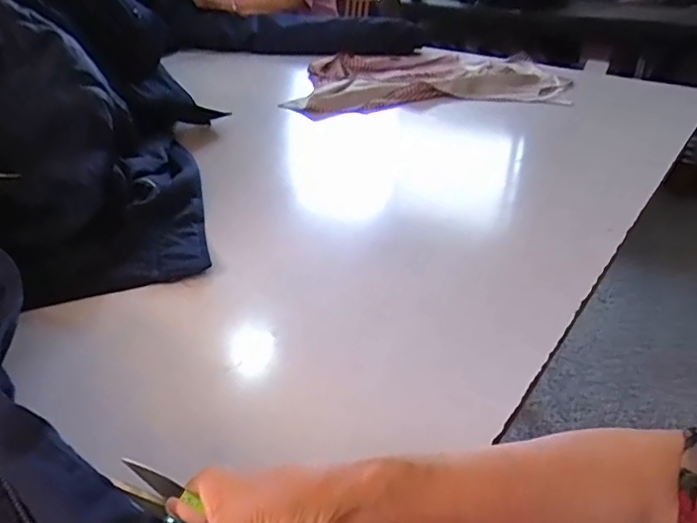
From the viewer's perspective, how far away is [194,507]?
300mm

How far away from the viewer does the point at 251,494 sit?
28.9 cm

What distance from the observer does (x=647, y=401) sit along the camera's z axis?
1578mm

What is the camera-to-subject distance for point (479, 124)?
1.49m

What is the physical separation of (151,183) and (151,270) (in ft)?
0.53

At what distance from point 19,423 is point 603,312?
1890 millimetres

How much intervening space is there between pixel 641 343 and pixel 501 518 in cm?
170.5

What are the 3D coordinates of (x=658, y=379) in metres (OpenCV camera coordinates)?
(0.908, 0.346, 1.647)

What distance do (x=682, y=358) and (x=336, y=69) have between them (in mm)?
1355

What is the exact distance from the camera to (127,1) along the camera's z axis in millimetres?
891

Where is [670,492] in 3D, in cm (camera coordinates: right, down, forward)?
(19.2, 13.8, 33.6)

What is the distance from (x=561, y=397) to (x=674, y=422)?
0.34 m

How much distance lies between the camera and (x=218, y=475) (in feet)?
1.01

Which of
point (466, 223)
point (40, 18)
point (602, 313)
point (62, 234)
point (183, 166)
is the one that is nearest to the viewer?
point (62, 234)

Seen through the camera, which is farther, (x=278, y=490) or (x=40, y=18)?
(x=40, y=18)

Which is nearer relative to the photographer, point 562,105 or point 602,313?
point 562,105

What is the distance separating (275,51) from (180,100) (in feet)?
2.53

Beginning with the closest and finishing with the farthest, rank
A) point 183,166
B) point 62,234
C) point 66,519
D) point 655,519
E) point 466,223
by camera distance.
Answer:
point 66,519
point 655,519
point 62,234
point 183,166
point 466,223

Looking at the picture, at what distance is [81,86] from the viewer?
2.152 ft

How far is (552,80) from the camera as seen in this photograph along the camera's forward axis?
5.035ft

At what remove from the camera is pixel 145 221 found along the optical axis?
2.205 ft

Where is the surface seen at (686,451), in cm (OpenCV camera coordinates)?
(20.7, 11.6, 34.4)

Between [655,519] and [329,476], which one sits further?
[655,519]
